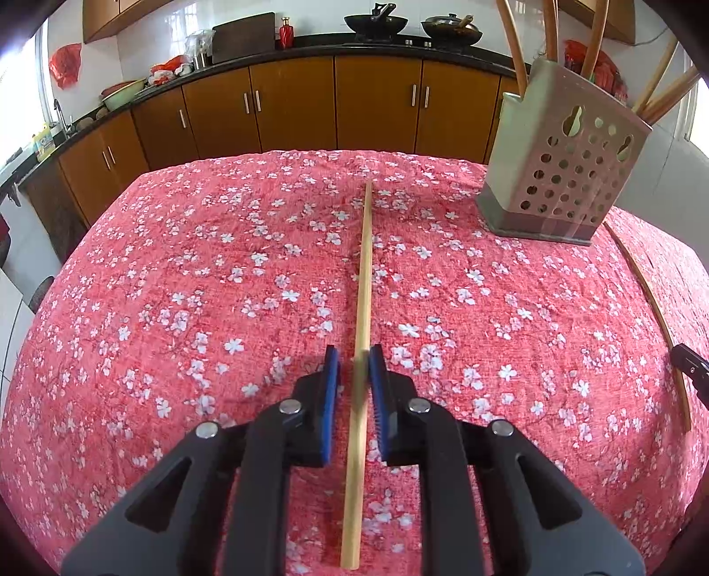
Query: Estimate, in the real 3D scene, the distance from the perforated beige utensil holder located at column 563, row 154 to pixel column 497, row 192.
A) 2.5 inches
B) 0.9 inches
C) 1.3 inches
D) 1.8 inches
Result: A
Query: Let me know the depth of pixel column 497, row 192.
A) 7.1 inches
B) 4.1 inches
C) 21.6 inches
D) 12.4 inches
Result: A
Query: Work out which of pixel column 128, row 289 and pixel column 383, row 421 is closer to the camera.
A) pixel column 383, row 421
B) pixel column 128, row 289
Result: A
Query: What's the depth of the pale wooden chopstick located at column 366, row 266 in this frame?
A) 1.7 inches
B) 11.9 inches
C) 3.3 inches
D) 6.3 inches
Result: D
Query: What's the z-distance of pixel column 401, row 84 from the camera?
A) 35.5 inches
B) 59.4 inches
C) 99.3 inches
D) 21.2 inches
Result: A
